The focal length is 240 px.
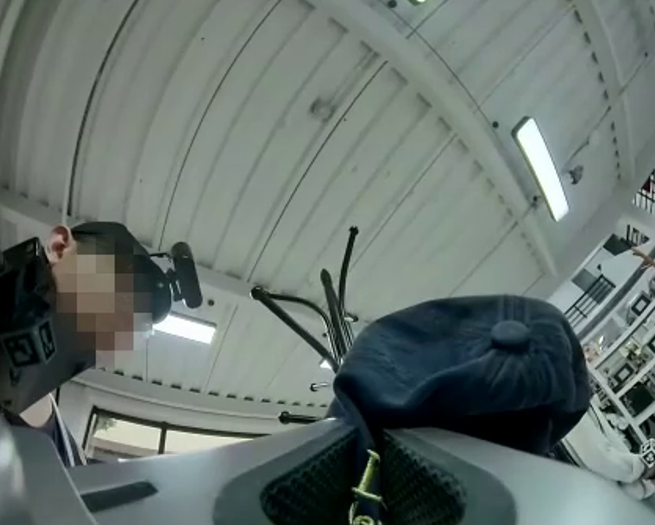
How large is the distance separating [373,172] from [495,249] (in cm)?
161.6

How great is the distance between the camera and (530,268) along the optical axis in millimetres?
2426

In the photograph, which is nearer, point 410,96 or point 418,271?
point 410,96

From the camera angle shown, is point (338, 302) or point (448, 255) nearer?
point (338, 302)

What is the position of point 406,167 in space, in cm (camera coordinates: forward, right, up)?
(167.4, 55.0, 71.6)

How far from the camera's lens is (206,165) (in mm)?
1493

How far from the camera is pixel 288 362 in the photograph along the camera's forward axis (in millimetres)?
2638

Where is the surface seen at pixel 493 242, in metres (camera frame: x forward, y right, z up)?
(2.134, 1.713, 0.271)

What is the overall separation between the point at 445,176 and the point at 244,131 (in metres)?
1.459

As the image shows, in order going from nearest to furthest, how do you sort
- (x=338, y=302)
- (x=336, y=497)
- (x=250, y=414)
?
(x=336, y=497)
(x=338, y=302)
(x=250, y=414)

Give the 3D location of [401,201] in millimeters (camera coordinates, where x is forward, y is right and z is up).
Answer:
(1812, 561, 487)

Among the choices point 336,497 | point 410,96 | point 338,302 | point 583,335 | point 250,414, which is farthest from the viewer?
point 250,414

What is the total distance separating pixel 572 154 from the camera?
1646 millimetres

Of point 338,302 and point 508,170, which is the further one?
point 508,170

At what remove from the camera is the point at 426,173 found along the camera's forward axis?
171.4 cm

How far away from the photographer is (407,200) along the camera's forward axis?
1811 millimetres

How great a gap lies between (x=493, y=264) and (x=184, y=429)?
14.362ft

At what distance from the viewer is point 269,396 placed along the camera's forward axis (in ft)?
9.746

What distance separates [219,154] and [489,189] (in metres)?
2.114

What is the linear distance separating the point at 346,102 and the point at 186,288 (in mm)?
1525

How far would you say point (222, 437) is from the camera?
265.9 centimetres

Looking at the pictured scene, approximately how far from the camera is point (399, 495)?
0.209ft

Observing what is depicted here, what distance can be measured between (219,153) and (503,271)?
9.814 ft
